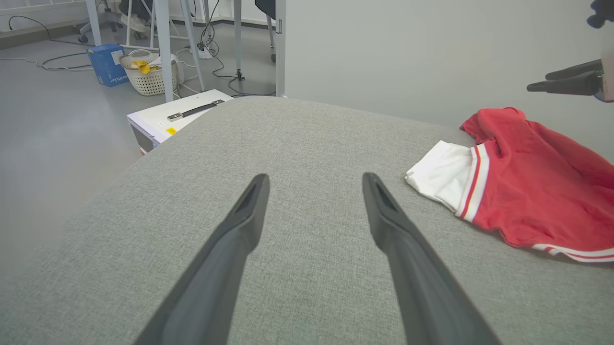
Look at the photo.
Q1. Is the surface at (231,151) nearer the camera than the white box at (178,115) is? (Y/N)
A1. Y.

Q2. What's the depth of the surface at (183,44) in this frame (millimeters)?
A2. Approximately 1748 mm.

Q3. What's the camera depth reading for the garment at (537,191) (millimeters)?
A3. Approximately 251 mm.

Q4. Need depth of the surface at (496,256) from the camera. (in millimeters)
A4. Approximately 198 mm.

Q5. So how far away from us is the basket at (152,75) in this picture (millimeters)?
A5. Approximately 1018 mm.

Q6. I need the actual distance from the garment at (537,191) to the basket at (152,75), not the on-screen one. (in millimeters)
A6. Approximately 1287 mm.

